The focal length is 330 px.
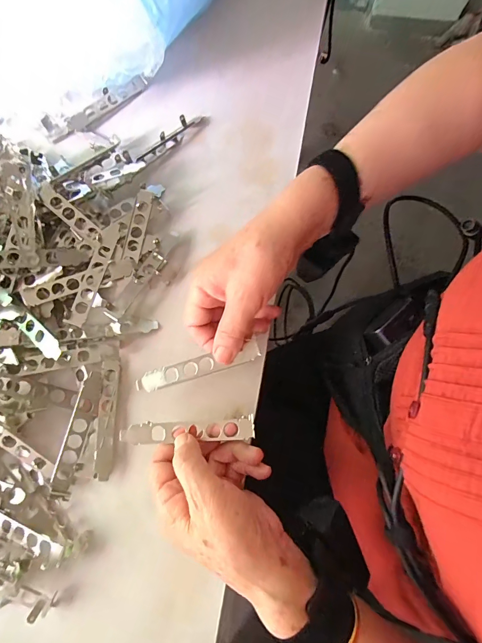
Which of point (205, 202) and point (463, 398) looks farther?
point (205, 202)

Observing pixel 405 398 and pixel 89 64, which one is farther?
pixel 89 64

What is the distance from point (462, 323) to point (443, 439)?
7.4cm

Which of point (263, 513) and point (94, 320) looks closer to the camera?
point (263, 513)

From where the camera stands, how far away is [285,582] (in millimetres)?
225

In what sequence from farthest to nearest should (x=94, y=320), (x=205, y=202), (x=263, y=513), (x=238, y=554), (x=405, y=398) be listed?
1. (x=205, y=202)
2. (x=94, y=320)
3. (x=405, y=398)
4. (x=263, y=513)
5. (x=238, y=554)

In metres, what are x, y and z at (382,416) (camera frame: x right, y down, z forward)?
(0.139, 0.095, 0.344)

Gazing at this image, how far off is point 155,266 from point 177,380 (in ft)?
0.440

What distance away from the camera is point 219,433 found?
28.8 centimetres

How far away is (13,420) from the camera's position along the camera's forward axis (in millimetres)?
311

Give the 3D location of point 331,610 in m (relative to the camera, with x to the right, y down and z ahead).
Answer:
(0.063, 0.205, 0.238)

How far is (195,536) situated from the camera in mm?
235

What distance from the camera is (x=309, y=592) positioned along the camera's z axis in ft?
0.777

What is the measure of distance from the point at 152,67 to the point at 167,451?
410mm

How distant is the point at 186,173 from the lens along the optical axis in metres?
0.406

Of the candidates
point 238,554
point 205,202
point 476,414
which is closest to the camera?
point 476,414

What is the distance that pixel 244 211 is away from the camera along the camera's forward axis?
15.64 inches

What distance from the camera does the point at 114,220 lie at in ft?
1.204

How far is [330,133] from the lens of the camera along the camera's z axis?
3.436ft

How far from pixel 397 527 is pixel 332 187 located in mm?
267

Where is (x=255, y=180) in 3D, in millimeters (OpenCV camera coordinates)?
(16, -170, 410)

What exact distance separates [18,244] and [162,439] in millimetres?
248

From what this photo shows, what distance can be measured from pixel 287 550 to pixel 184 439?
111 mm
